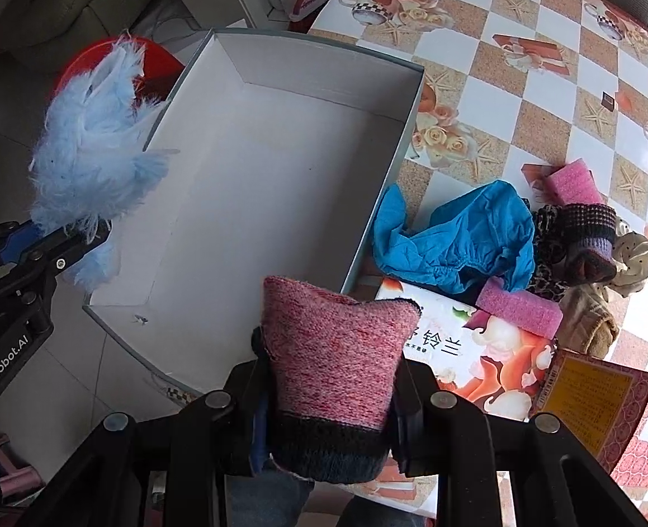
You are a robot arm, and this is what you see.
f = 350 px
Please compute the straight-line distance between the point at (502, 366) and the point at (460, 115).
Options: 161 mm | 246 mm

246 mm

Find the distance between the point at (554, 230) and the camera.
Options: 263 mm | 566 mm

263 mm

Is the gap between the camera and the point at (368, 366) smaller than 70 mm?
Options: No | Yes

No

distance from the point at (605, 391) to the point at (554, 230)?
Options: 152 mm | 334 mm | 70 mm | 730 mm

152 mm

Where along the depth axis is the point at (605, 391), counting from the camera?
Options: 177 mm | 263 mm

177 mm

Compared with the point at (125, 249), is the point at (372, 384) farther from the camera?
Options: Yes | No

No

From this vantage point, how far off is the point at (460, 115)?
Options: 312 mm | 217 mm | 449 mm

312 mm

